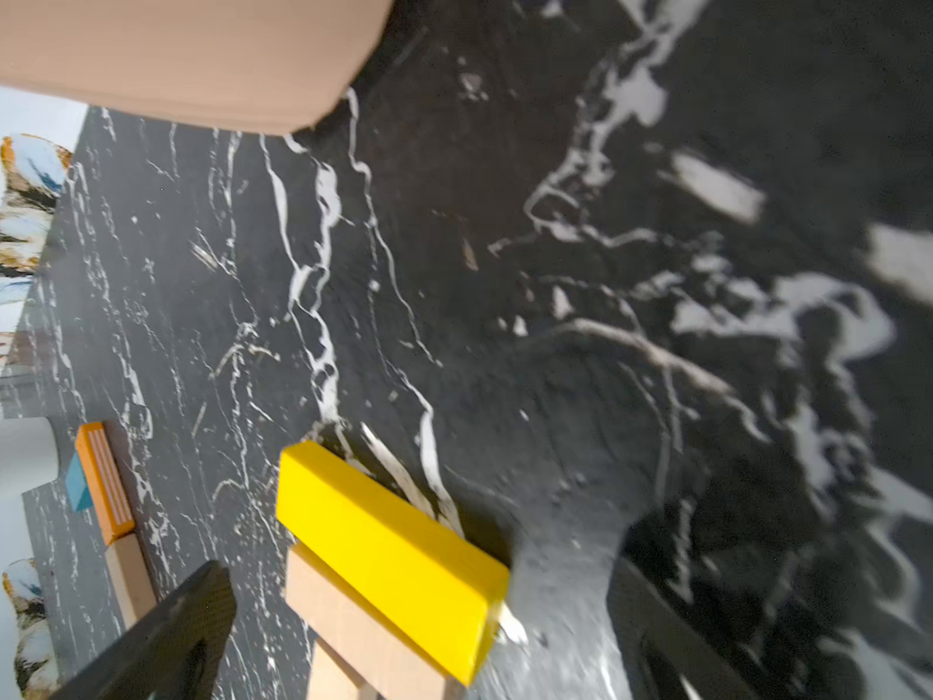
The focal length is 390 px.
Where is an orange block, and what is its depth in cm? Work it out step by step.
Position in the image: (95, 455)
Opposite edges: (86, 423), (121, 536)
Apparent span = sqrt((121 - 86)^2 + (536 - 423)^2) = 118 px
Actual span: about 8.9 cm
Depth = focal length * actual span / apparent span = 390 * 8.9 / 118 = 29.4 cm
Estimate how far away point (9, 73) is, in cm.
8.8
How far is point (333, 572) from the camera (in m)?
0.145
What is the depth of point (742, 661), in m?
0.064
